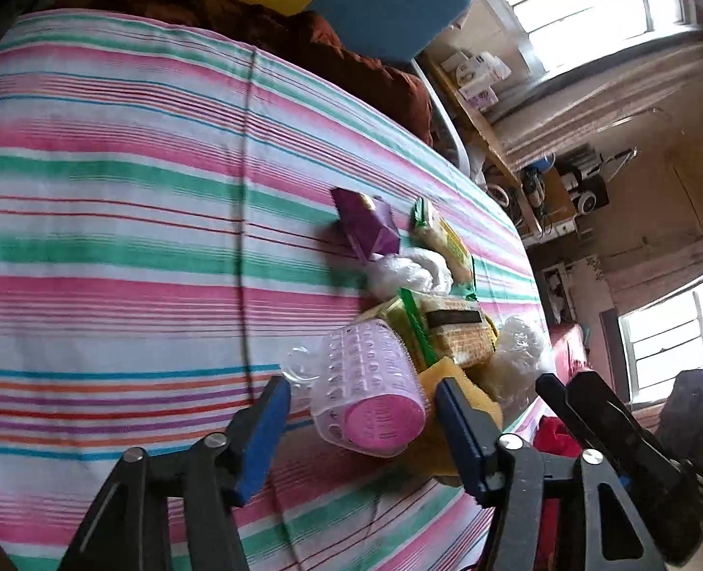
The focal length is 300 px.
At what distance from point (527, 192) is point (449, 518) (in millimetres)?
1777

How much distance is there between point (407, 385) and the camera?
0.103 m

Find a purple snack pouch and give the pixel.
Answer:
[368,227]

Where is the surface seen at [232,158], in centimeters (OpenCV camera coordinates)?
(-7.4, -8.0, 16.2)

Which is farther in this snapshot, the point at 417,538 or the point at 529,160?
the point at 529,160

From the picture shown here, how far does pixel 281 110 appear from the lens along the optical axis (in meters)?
0.212

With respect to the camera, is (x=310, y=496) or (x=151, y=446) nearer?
(x=151, y=446)

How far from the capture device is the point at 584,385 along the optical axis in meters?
0.091

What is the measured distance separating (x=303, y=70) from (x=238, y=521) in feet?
1.249

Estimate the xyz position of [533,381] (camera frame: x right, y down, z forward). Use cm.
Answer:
(14.0, 7.2, 18.8)

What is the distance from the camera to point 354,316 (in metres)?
0.190

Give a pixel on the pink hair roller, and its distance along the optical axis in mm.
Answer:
(370, 390), 99 mm

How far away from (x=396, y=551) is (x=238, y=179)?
0.257 metres

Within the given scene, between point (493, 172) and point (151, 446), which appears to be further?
point (493, 172)

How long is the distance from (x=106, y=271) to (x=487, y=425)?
0.516ft

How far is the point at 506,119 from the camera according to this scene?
1228 millimetres

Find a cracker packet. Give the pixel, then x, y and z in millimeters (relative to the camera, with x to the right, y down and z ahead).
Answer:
(452,325), at (62, 24, 172)

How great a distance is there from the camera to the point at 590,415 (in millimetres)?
85

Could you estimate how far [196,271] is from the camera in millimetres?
127

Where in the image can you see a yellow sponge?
(481, 405)

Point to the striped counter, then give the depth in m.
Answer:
(121, 265), 0.101 m

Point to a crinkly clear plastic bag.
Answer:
[408, 267]

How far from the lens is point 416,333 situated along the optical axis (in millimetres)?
161
